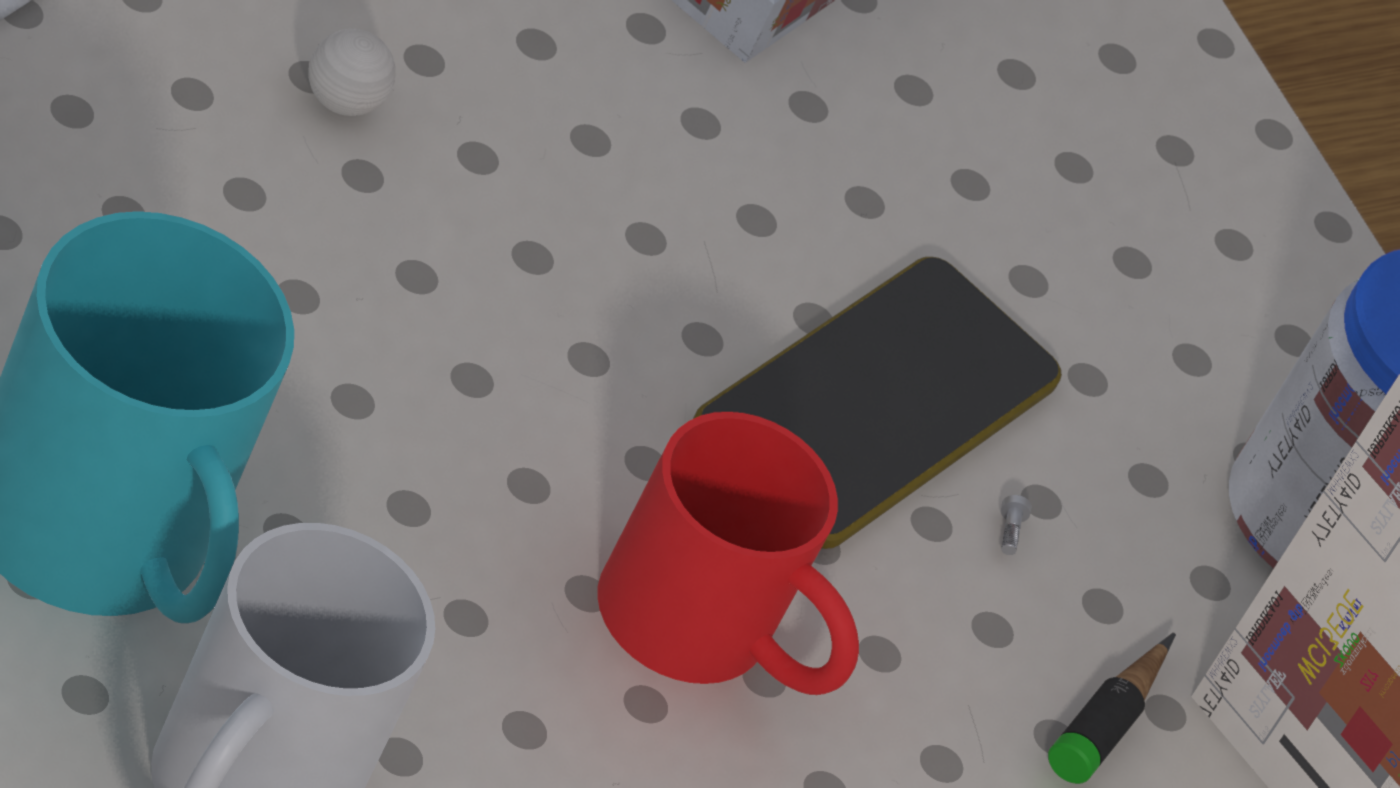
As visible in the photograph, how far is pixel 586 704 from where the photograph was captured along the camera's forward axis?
82.59 inches

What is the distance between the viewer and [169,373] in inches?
81.89

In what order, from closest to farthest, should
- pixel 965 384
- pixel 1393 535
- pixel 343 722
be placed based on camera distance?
pixel 343 722 < pixel 1393 535 < pixel 965 384

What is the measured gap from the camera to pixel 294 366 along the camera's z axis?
7.071 ft

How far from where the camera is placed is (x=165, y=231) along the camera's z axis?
2.029 metres

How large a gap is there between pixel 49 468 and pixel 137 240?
0.290 ft

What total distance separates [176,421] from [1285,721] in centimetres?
45.0

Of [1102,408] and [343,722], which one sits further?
[1102,408]

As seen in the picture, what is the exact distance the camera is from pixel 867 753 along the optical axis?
2.126m

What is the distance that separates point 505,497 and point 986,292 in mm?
250

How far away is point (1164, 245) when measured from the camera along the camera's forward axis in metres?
2.349

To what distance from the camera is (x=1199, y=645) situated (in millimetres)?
2214

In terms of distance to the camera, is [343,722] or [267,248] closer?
[343,722]

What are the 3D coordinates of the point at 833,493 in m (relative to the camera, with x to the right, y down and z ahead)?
(0.048, 0.036, 2.098)

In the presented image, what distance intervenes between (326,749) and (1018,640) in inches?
13.28

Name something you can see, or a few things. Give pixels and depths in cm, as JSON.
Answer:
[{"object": "marker", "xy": [1106, 717], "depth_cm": 215.0}]

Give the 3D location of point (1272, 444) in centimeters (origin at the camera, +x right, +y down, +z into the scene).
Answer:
(21.9, 1.9, 222.9)

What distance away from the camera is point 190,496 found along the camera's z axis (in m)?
2.011
